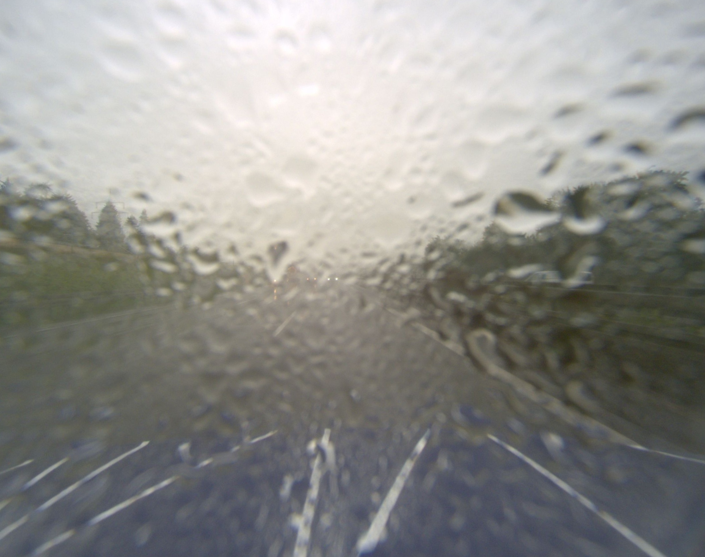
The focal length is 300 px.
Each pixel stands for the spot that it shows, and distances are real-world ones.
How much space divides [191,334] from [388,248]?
7.13 m

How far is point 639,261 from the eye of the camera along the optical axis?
3123 cm

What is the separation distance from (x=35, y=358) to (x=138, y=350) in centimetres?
197

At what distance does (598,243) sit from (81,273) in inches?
1929

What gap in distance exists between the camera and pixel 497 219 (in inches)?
2290

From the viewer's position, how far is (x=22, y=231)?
71.5 meters

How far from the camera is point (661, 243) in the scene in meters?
29.3

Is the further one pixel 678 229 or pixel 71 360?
pixel 678 229

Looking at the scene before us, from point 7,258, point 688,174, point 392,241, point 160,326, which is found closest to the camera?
point 392,241

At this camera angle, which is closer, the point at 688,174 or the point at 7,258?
the point at 7,258

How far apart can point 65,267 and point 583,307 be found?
2794cm

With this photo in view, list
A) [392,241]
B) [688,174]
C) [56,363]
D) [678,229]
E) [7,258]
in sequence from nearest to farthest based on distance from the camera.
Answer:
1. [392,241]
2. [56,363]
3. [7,258]
4. [678,229]
5. [688,174]

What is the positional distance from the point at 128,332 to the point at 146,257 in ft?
93.9

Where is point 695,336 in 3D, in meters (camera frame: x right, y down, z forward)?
(7.12, 1.22, 7.02)

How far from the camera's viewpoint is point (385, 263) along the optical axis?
3123mm

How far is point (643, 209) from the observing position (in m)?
31.8

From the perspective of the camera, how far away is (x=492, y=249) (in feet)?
184

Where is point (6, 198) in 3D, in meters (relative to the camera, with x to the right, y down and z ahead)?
(-85.93, -19.84, 68.07)

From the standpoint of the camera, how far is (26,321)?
11001 millimetres

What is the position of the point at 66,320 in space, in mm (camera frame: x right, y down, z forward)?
(-13012, 1879, 12734)

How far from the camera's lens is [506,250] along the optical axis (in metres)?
55.9

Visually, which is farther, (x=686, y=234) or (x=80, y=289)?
(x=686, y=234)

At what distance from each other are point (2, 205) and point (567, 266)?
116016 mm
